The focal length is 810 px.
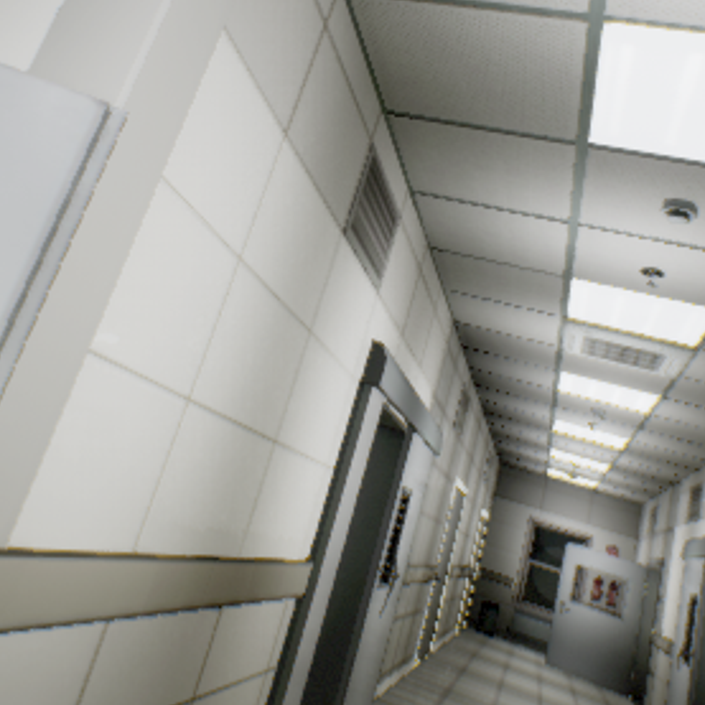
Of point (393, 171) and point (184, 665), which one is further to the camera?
point (393, 171)

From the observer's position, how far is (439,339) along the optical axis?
7.35 meters

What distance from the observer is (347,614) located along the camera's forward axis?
645 centimetres

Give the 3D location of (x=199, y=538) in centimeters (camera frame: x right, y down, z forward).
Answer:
(-56, 63, 319)

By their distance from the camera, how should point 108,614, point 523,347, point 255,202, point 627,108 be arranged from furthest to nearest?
1. point 523,347
2. point 627,108
3. point 255,202
4. point 108,614

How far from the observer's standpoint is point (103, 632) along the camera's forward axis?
265 cm

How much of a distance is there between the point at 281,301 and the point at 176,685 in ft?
4.76

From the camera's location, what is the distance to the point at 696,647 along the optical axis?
388 inches

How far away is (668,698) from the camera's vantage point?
11.0 m

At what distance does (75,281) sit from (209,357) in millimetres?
952

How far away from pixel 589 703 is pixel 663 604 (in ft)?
5.77

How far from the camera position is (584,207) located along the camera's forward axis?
443 cm

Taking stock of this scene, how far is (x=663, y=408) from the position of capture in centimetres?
874

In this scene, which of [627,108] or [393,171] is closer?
[627,108]

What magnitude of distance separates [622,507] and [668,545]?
199 inches

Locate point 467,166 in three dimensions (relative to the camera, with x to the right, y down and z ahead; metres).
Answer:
(0.63, -1.03, 4.34)

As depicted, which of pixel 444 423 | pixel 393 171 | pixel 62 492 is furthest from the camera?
pixel 444 423

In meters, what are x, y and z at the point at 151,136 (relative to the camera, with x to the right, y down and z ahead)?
(-0.52, -0.56, 2.02)

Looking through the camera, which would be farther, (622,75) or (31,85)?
(622,75)

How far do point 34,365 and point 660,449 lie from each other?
34.2ft

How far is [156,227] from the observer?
2.25 meters

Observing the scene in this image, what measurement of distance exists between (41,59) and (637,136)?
8.54 feet

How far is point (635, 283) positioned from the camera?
5.38 metres
